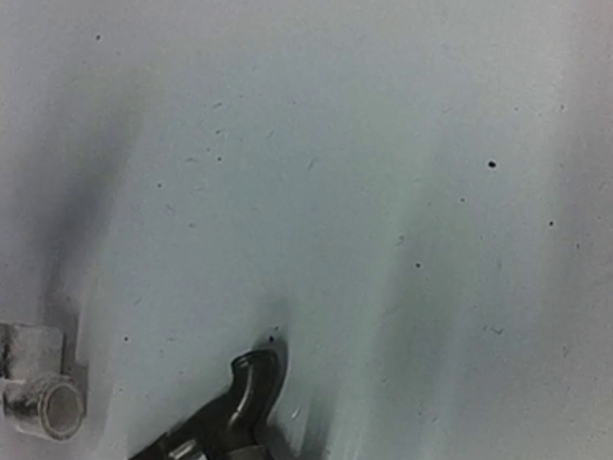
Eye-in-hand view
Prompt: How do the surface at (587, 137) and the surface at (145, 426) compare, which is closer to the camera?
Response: Between the surface at (587, 137) and the surface at (145, 426), the one closer to the camera is the surface at (587, 137).

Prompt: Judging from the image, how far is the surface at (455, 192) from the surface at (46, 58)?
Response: The distance from the surface at (455, 192) to the surface at (46, 58) is 30 cm.

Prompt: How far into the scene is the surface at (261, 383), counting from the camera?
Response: From the viewpoint of this photo, the surface at (261, 383) is 22 cm away.

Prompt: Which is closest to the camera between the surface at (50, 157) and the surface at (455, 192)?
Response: Of the surface at (455, 192) and the surface at (50, 157), the one nearer the lens is the surface at (455, 192).

